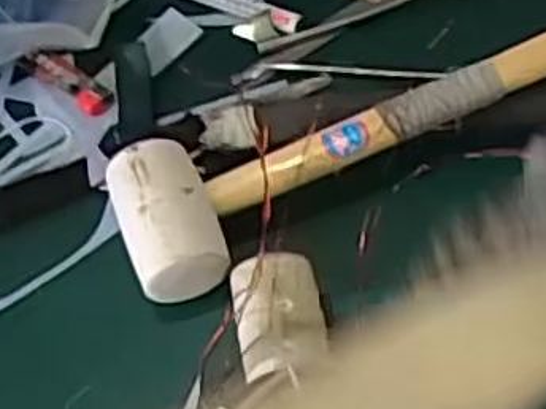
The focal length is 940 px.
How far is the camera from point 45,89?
65.4 cm

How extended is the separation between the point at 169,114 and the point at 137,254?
5.05 inches

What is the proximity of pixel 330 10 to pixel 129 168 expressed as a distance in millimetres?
197

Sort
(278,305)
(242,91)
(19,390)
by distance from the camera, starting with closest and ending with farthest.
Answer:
(278,305) → (19,390) → (242,91)

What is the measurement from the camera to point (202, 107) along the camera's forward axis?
638 millimetres

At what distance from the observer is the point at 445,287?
271mm

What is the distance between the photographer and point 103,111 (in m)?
0.637

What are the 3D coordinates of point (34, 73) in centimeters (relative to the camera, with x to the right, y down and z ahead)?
(-16.3, -9.0, 66.9)

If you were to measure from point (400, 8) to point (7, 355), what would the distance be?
1.117ft

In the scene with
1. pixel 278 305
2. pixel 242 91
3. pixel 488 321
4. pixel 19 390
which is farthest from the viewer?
pixel 242 91

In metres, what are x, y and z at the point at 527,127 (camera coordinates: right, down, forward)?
(0.156, -0.047, 0.564)

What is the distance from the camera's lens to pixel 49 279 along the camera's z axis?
22.70 inches

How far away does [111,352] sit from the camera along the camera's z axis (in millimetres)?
560

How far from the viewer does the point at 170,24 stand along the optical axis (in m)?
0.668

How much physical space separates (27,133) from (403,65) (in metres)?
0.253

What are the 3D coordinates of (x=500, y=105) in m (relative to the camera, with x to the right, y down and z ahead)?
(0.139, -0.061, 0.565)

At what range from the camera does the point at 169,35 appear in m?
0.665

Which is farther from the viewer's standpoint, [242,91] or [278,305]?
[242,91]

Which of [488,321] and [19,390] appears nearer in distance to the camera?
[488,321]

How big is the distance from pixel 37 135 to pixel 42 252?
0.090 m

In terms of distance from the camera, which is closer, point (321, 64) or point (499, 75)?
point (499, 75)

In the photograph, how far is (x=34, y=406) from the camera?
553mm

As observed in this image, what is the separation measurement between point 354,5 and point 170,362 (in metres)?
0.279
